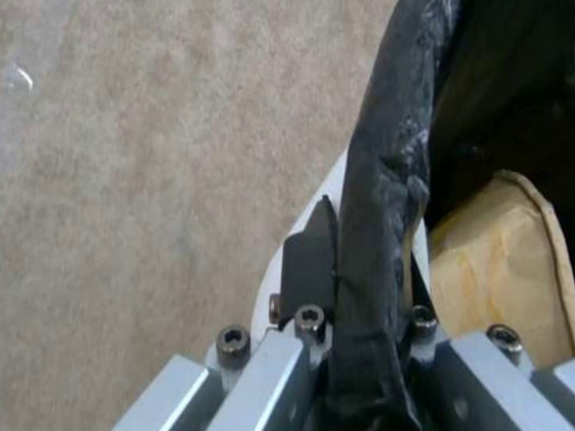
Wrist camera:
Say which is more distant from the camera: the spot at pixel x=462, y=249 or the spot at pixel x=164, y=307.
the spot at pixel x=164, y=307
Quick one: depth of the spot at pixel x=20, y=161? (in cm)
50.9 cm
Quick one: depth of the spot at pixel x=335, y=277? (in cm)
10.4 cm
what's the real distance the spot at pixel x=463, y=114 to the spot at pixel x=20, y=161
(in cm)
54.0 cm
